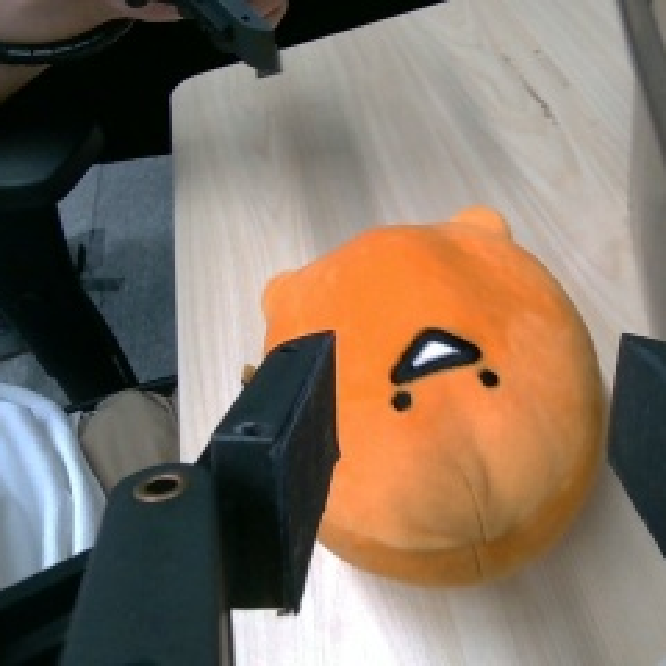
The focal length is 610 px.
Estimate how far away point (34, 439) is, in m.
0.369
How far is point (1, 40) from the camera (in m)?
0.363
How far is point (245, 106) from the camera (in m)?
0.475
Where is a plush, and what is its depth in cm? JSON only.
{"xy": [470, 417], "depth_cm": 17.2}
